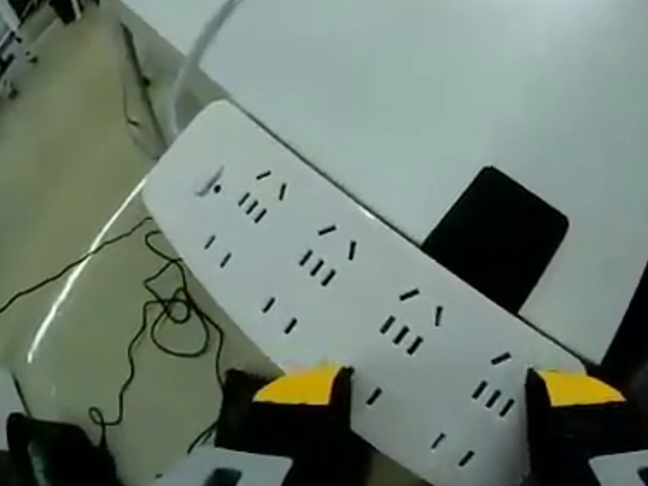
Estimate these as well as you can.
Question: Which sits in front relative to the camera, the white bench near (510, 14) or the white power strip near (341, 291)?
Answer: The white power strip, I think.

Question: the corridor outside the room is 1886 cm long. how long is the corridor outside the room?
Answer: the corridor is 1886 cm long.

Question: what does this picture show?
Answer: it shows a gripper reaching towards a white power strip beside a white surface.

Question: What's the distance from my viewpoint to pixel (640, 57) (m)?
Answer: It's 0.159 m away.

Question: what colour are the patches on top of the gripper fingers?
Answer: they're yellow.

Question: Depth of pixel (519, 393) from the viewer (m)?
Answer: Roughly 0.111 m.

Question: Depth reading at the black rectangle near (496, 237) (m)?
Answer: Looks like 0.143 m.

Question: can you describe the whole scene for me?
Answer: a white power strip with several sockets sits at an angle in front of a gripper with two dark fingers. behind it there's a white surface with a black rectangular shape on it. a thin dark cable lies tangled on the tan floor to the left.

